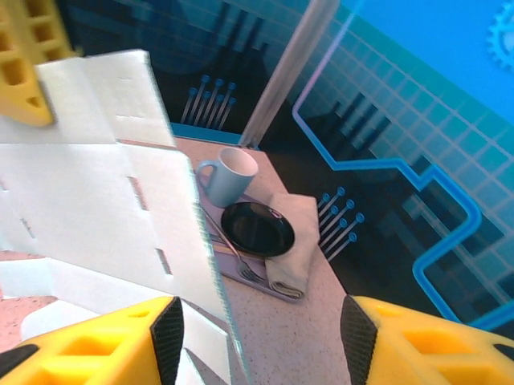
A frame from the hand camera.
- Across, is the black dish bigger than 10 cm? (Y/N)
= Y
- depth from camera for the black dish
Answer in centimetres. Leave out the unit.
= 62.0
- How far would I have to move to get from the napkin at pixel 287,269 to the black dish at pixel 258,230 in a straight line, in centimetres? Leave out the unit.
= 9.7
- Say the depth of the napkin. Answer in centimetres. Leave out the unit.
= 57.1
